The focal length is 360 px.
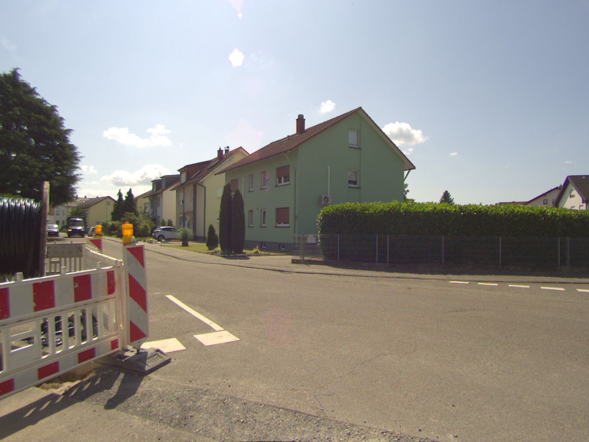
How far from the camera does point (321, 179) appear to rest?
24.4m

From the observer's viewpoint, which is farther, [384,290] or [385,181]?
[385,181]

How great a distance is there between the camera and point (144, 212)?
58.8 meters

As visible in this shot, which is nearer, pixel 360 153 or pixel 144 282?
pixel 144 282

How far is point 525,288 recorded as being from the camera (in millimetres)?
9304

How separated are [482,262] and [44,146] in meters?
49.4

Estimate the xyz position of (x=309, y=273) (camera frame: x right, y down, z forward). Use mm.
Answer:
(465, 1625, 11738)

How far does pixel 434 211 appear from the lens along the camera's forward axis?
14.7 meters

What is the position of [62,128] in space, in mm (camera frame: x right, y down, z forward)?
(-29204, -11186, 44142)

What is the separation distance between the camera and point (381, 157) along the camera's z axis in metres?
27.7

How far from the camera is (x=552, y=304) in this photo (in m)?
7.11

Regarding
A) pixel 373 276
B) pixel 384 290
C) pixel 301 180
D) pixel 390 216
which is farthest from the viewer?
pixel 301 180

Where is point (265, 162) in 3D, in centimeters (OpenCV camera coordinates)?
(-215, -414, 2654)

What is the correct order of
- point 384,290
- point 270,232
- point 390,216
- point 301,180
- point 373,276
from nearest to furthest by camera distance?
point 384,290 → point 373,276 → point 390,216 → point 301,180 → point 270,232

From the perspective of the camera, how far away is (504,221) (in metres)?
14.6

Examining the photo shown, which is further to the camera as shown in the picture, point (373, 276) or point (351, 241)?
point (351, 241)

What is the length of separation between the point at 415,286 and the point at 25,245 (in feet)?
29.6

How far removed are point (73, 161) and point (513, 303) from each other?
46.3 m

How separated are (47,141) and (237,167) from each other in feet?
101

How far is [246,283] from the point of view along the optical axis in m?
8.75

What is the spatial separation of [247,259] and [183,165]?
32.6m

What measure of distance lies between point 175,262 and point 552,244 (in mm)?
14784

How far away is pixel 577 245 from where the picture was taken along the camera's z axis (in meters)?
15.7
